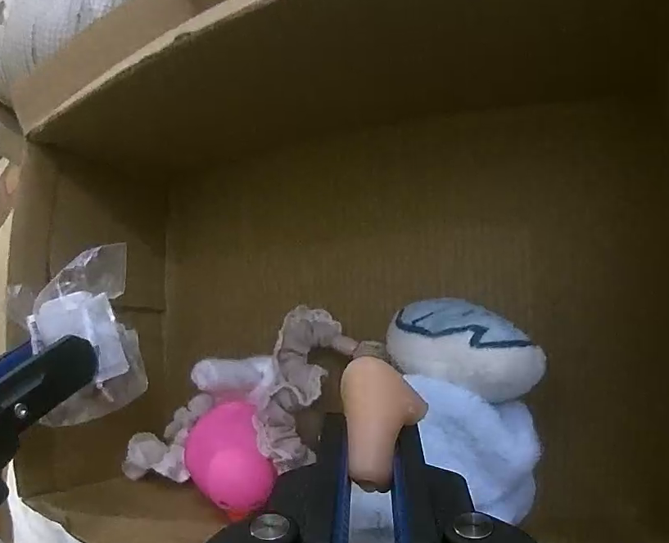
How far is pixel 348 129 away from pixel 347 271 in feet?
0.224

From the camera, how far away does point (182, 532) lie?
17.8cm

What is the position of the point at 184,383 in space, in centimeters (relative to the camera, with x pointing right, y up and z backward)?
(-8.6, -6.3, -27.4)

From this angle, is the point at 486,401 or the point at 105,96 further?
the point at 105,96

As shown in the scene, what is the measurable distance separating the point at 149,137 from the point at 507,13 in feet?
0.571

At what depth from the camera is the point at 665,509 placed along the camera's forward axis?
0.140 m

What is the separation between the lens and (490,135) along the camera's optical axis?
203mm

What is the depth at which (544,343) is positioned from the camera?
0.181 meters

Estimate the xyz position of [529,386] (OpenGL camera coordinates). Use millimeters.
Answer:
(60, -35, -143)

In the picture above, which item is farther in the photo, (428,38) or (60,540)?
(60,540)

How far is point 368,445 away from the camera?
0.344ft

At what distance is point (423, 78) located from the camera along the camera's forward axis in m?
0.184

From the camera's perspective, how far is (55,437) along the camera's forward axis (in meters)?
0.215

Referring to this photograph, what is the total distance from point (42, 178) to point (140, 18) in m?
0.137

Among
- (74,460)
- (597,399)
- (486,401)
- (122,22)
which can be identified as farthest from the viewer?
(122,22)

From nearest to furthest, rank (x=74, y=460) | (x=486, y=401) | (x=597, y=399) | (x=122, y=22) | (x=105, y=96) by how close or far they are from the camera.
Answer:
(x=486, y=401)
(x=597, y=399)
(x=105, y=96)
(x=74, y=460)
(x=122, y=22)

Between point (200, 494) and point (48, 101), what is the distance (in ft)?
0.723

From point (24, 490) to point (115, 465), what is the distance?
0.059m

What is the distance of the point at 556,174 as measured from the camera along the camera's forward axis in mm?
187

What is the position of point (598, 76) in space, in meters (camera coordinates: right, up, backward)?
(0.100, 0.077, -0.165)

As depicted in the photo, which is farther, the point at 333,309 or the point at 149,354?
the point at 149,354

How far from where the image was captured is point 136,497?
0.216 metres

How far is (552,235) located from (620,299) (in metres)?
0.037
